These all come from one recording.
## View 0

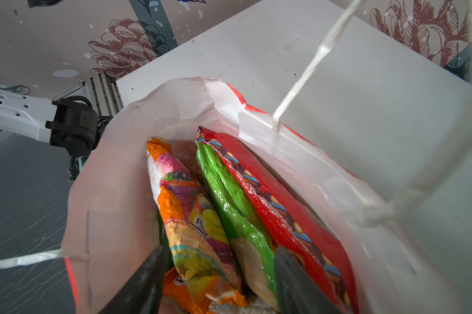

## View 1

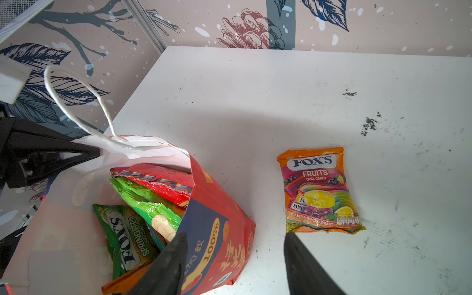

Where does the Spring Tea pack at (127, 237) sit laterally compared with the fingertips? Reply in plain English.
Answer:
Estimate: 174mm to the left.
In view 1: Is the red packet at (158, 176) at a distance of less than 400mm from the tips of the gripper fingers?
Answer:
yes
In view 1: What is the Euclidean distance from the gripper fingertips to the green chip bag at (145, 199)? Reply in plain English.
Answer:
My estimate: 178mm.
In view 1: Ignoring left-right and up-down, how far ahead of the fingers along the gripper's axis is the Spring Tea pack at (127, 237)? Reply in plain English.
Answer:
Something like 117mm.
